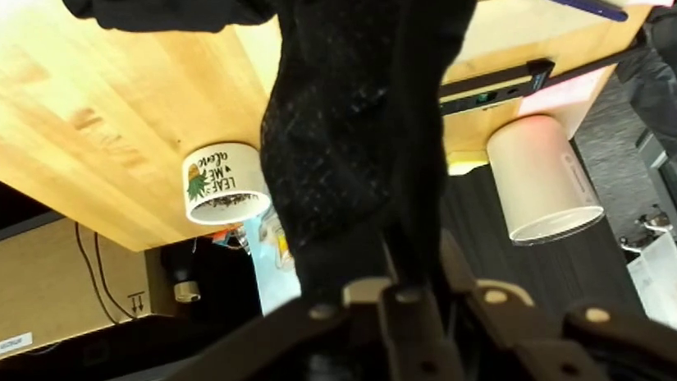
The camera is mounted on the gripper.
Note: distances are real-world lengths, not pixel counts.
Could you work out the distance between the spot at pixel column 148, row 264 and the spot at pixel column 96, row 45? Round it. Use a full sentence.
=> The direct distance between the spot at pixel column 148, row 264 and the spot at pixel column 96, row 45 works out to 36 inches.
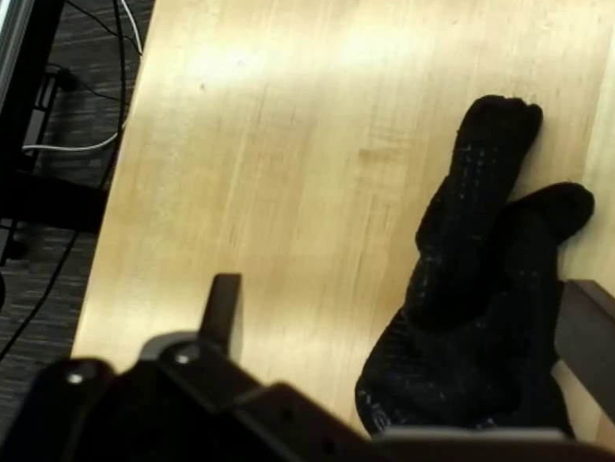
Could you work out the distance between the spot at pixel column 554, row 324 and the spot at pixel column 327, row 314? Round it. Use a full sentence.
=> The direct distance between the spot at pixel column 554, row 324 and the spot at pixel column 327, row 314 works out to 4 inches.
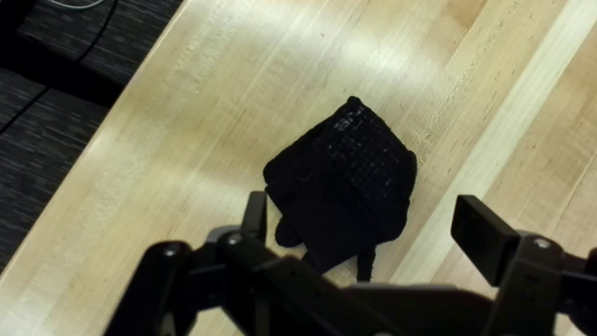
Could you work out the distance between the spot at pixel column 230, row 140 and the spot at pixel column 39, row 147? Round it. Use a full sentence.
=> The direct distance between the spot at pixel column 230, row 140 and the spot at pixel column 39, row 147 works out to 53 inches.
